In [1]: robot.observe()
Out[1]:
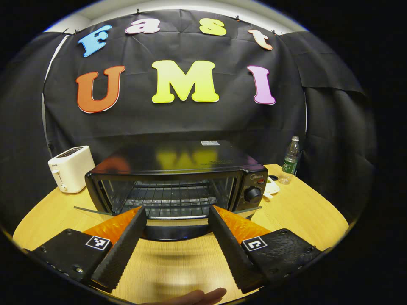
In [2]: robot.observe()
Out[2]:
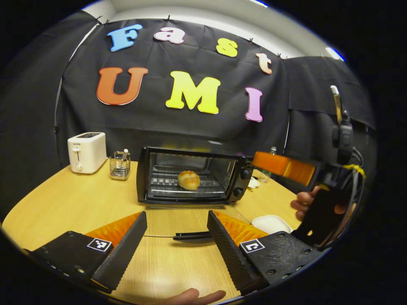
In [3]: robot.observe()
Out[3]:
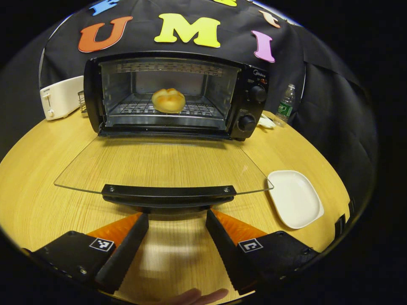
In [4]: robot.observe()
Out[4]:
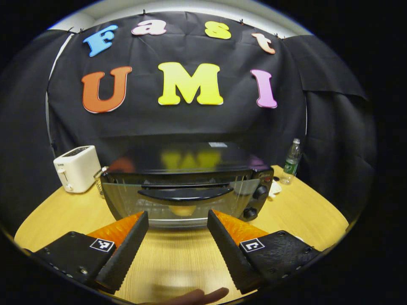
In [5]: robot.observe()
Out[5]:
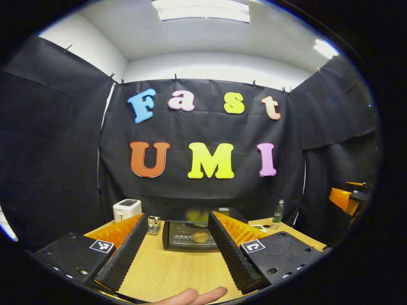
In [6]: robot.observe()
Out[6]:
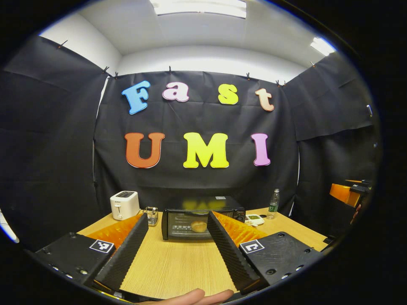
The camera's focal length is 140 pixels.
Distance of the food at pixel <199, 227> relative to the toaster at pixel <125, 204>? 380 millimeters
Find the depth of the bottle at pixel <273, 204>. 635 millimeters
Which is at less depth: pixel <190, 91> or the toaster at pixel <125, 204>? the toaster at pixel <125, 204>
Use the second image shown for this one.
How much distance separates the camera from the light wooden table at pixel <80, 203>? 225 millimeters
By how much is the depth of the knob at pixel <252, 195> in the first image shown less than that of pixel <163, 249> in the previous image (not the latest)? 191 millimeters
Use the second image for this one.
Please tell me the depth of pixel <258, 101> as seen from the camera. 877 millimeters
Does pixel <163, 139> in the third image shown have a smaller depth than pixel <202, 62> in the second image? yes
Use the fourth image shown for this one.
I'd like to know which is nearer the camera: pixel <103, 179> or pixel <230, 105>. pixel <103, 179>
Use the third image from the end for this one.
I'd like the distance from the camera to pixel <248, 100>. 652 millimeters
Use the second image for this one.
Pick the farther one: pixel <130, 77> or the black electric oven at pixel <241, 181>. pixel <130, 77>
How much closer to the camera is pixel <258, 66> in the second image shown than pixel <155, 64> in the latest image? 299 millimeters
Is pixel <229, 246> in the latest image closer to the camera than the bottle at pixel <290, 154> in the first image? yes
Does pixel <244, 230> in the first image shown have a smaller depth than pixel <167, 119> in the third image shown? yes
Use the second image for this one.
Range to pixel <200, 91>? 742 millimeters
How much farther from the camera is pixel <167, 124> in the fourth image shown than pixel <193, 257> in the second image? 405 millimeters
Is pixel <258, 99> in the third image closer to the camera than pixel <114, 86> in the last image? yes
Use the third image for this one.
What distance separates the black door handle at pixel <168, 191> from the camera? 118 millimeters
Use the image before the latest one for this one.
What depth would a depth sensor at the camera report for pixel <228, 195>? 882 millimeters
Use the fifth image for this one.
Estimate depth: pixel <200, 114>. 1022 millimeters
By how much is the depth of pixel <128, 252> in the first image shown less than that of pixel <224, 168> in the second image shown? 375 millimeters
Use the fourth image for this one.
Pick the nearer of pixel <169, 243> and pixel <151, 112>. pixel <169, 243>
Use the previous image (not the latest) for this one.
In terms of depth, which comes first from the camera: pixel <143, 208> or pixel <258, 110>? pixel <143, 208>
